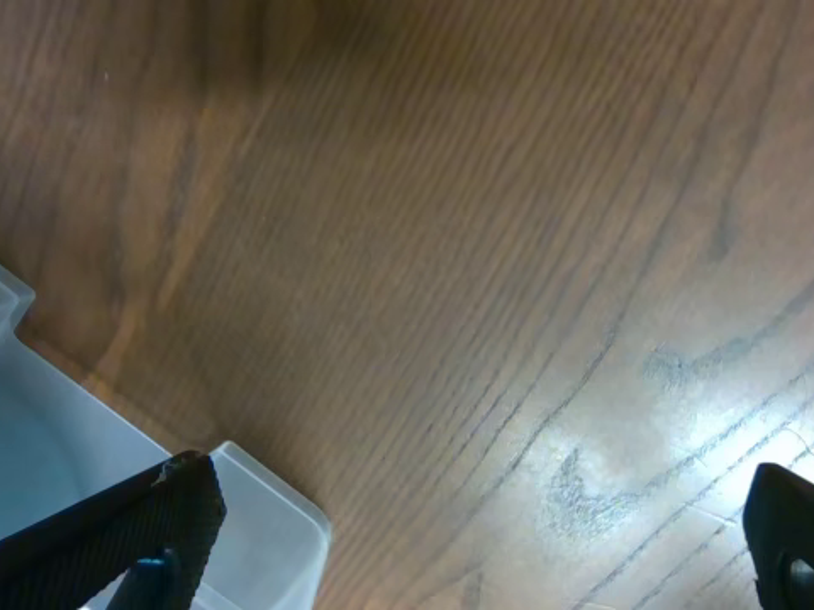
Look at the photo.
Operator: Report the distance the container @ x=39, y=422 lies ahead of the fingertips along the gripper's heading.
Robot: 0.125m
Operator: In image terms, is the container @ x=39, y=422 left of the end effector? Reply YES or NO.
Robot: YES
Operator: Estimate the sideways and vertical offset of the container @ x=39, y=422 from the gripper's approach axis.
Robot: left 0.194m, down 0.078m
